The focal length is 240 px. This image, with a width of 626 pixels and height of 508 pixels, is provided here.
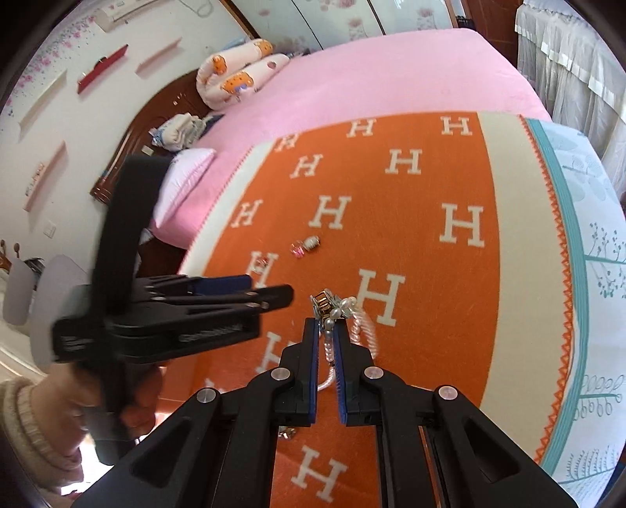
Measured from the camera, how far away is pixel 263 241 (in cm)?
30.3

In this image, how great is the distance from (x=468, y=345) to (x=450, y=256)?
78mm

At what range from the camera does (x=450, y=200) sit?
0.213m

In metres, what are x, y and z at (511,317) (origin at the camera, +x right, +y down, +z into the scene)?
(0.147, 0.039, 0.145)

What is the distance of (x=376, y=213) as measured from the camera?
0.245 meters

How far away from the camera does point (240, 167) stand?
44.6 cm

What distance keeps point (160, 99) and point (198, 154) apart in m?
1.203

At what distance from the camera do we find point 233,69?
1.252 m

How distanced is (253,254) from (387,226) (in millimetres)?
167

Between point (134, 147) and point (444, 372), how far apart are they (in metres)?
2.035

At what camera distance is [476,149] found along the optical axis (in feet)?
0.731

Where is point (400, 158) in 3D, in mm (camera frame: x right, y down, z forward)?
(95, -134, 266)

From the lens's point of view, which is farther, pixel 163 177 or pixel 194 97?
pixel 194 97

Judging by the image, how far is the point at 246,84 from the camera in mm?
1278

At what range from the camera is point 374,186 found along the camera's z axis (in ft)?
0.863

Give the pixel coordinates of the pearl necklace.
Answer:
(364, 324)

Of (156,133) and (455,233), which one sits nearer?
(455,233)

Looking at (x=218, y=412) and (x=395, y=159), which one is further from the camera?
(x=395, y=159)
